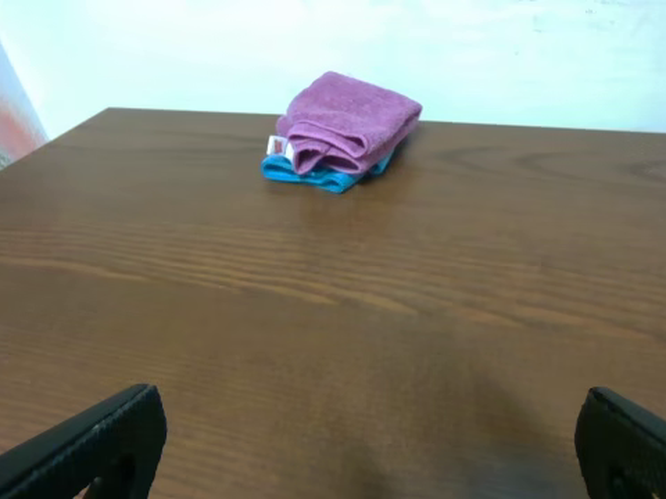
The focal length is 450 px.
Question: Tell me the distance from the camera to the pale wall @ (543, 56). Roughly is fine.
Answer: roughly 21 in

Question: Tell me the distance from the camera to the point at (408, 193). Roughly is fine.
Answer: roughly 18 in

Question: Tell me the distance from the camera to the point at (268, 452). Roughly is fine.
Answer: roughly 10 in

